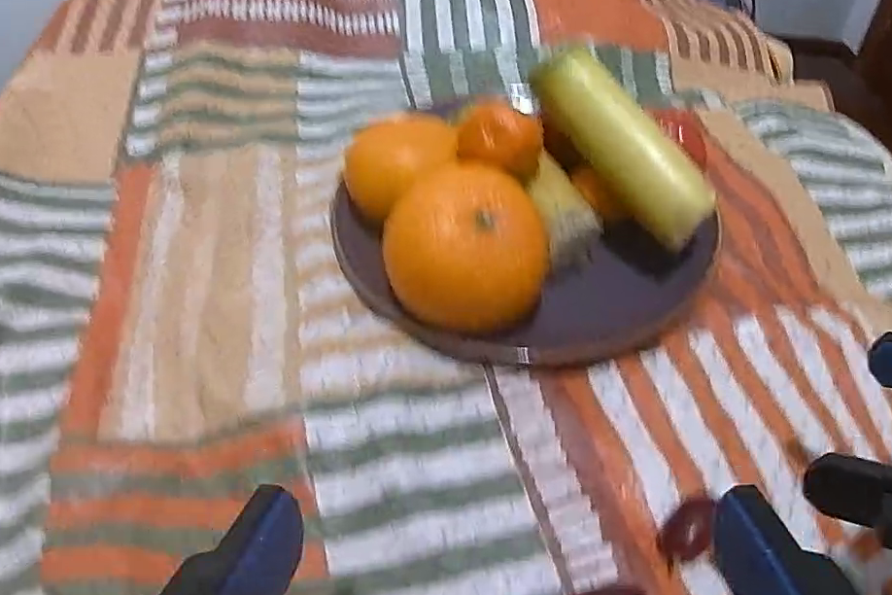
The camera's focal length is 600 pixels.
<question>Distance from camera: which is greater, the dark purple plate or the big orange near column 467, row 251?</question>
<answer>The dark purple plate</answer>
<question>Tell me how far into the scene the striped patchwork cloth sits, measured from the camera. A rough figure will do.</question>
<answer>24 cm</answer>
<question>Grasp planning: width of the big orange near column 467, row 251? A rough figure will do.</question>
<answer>6 cm</answer>
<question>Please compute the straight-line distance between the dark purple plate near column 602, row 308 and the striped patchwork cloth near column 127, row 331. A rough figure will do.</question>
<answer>22 cm</answer>
